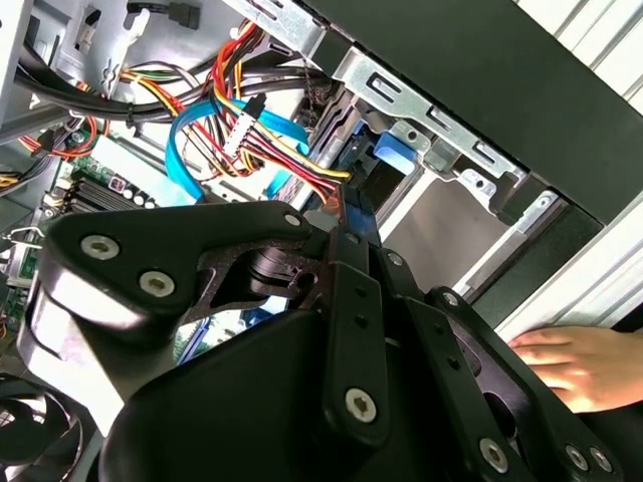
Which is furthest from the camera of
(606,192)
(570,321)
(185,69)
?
(570,321)

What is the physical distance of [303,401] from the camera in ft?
0.229

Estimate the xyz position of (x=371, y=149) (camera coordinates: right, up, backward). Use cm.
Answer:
(2.1, 3.7, -16.2)

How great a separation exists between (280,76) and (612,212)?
6.81 inches

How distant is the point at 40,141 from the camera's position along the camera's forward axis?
25.4 centimetres

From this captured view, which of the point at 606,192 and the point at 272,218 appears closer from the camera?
the point at 272,218

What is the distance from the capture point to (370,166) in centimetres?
16.4

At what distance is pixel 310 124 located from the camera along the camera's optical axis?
26.7cm

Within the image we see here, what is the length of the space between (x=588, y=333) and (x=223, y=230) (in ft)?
1.363

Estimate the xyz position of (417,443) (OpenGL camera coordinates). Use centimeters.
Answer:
(1.8, -3.7, -7.2)

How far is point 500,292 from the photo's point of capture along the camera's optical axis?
0.170 meters

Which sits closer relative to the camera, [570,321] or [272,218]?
[272,218]

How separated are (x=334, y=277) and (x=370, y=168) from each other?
82mm

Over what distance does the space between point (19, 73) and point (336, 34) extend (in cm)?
15.7

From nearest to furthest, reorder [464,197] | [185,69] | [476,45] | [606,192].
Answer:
[476,45] < [606,192] < [464,197] < [185,69]

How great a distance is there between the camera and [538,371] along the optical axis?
37.4 centimetres

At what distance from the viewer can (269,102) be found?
29.5cm

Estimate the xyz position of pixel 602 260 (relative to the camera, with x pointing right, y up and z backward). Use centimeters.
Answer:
(26.4, -2.0, -36.8)

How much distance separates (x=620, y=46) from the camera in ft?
0.933

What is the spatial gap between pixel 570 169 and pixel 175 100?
0.201 meters

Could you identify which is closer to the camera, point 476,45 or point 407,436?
point 407,436

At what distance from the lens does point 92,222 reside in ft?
0.249
